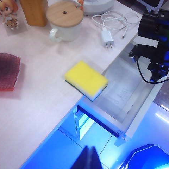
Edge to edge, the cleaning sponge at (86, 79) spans 7 centimeters.
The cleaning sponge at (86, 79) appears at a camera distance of 43 centimeters.
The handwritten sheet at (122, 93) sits 65 centimeters from the camera.
